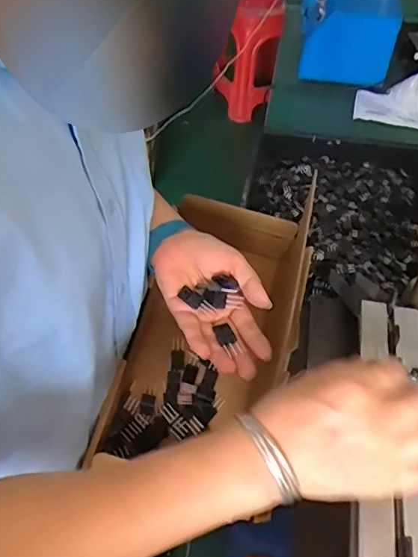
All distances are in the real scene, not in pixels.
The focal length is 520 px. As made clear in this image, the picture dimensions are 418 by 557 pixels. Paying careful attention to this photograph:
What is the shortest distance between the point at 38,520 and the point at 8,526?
0.016 meters

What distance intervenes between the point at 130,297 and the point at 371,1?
4.844 ft

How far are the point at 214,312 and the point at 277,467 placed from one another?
7.34 inches

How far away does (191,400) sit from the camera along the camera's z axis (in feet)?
1.928

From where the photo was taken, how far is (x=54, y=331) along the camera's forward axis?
37.2 centimetres

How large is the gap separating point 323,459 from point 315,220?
0.764 meters

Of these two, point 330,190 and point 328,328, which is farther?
point 330,190

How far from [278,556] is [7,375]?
0.315 metres

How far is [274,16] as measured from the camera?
8.268ft

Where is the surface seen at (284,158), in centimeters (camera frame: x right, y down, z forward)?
(16.9, -26.8, 117.3)

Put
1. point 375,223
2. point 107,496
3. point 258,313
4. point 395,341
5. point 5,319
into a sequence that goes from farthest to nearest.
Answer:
point 375,223 → point 258,313 → point 395,341 → point 5,319 → point 107,496

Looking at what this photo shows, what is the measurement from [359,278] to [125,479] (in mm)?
592

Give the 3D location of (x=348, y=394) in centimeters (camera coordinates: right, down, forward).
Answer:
(8.9, 7.5, 33.1)

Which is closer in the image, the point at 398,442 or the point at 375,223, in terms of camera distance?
the point at 398,442

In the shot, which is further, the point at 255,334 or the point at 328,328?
the point at 328,328

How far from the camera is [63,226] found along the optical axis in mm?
368

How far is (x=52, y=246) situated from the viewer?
35.4 centimetres

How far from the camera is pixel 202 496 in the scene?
318mm

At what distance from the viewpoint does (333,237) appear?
0.998m

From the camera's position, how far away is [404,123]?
1.355 meters

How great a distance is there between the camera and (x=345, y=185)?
1132mm

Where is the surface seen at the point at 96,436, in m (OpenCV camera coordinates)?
(-0.113, 0.160, 0.516)

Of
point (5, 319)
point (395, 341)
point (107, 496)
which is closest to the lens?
point (107, 496)
